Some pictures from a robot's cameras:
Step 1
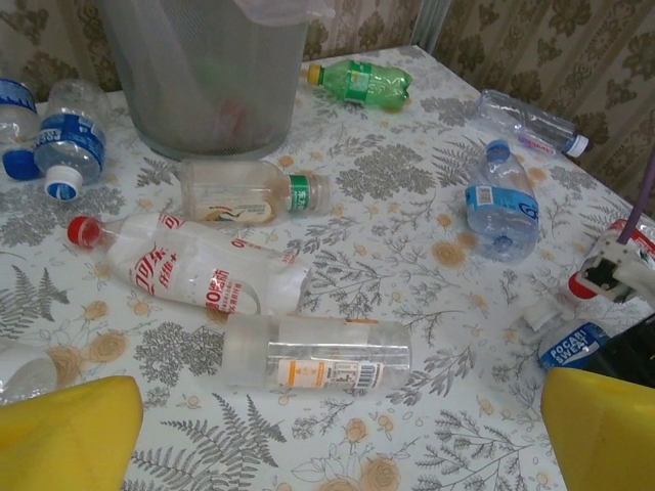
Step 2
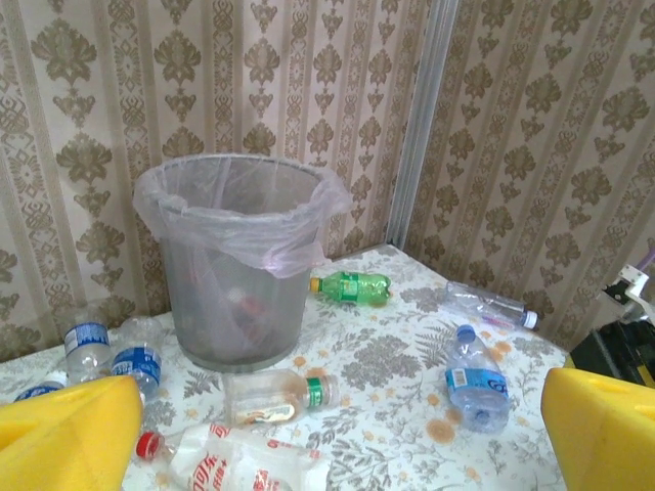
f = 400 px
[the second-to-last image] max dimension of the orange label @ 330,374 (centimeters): 8.2
